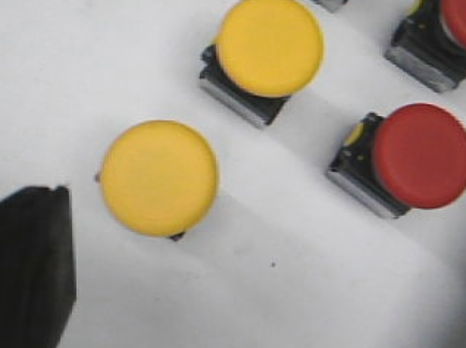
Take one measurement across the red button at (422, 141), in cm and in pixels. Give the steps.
Actual size ≈ 3.7 cm
Edges: (422, 104), (422, 207)
Size in pixels = 207 - 104 = 103 px
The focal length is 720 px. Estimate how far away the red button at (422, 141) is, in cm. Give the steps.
Depth = focal length · actual size / size in pixels = 720 · 3.7 / 103 = 25.9 cm
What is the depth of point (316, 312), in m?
0.309
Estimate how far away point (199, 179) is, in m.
0.239
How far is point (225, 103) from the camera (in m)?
0.317
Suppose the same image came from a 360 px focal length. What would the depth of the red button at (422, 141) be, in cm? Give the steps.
Depth = focal length · actual size / size in pixels = 360 · 3.7 / 103 = 12.9 cm
